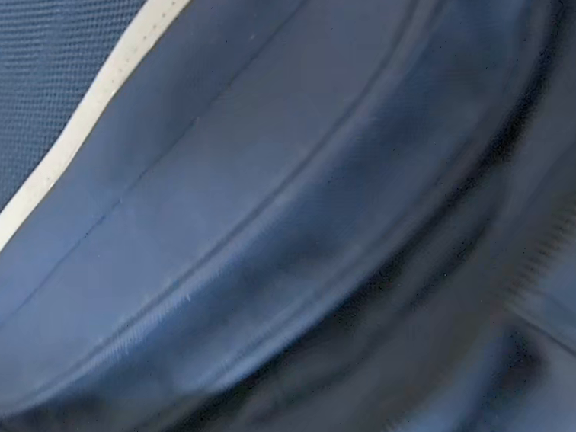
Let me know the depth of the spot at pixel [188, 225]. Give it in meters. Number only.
0.14

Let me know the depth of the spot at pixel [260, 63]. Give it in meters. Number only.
0.13

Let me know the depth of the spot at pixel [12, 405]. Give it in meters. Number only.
0.16

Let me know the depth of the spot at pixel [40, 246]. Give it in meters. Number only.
0.15

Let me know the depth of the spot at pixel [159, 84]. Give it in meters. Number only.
0.13

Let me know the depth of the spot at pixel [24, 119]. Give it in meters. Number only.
0.15

